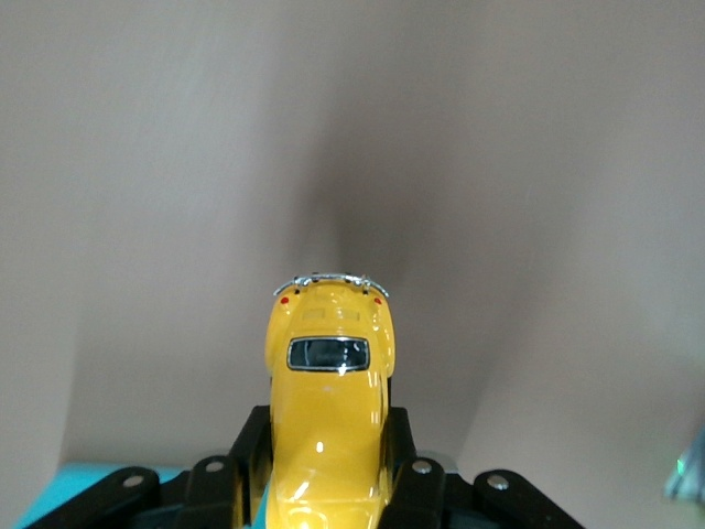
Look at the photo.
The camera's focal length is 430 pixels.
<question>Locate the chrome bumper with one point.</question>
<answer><303, 280></answer>
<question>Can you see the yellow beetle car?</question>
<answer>Yes</answer>
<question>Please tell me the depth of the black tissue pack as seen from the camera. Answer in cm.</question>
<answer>Can't see any black tissue pack</answer>
